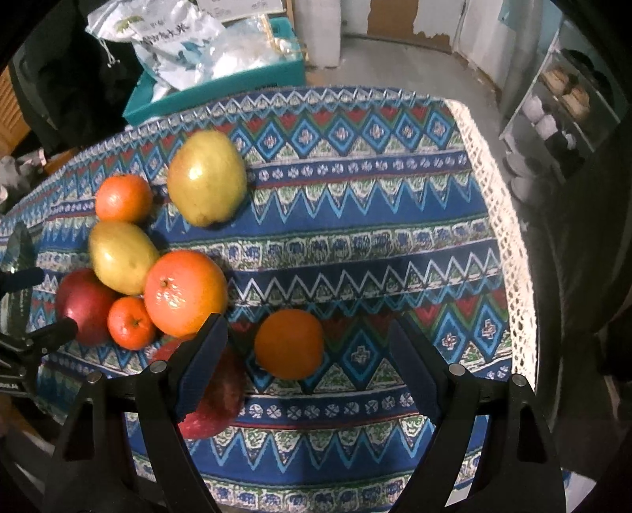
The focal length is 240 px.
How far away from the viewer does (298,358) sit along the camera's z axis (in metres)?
0.137

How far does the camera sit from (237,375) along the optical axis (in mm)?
143

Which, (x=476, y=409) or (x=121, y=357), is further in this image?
(x=121, y=357)

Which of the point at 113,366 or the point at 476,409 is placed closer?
the point at 476,409

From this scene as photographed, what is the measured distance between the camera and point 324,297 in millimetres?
185

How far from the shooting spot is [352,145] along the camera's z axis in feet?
0.731

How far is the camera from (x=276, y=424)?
0.148m

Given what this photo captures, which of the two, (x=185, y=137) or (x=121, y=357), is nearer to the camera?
(x=121, y=357)

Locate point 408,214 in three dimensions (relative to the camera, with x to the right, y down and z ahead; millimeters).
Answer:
(89, -35, 196)

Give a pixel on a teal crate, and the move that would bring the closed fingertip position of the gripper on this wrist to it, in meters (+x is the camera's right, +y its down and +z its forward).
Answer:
(221, 85), offset (-0.141, -0.321, 0.189)

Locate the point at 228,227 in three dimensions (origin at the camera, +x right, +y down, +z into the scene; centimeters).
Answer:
(-7.0, -2.6, 21.4)

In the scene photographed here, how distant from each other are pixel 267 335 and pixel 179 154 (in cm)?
15.8

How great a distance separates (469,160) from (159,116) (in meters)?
0.485

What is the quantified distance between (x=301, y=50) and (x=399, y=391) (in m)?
0.498

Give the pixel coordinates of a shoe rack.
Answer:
[561, 118]

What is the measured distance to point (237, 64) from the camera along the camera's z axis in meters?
0.326

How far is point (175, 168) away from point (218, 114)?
111mm

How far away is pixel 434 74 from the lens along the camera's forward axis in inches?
32.75

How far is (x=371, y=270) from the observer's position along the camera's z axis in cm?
18.6
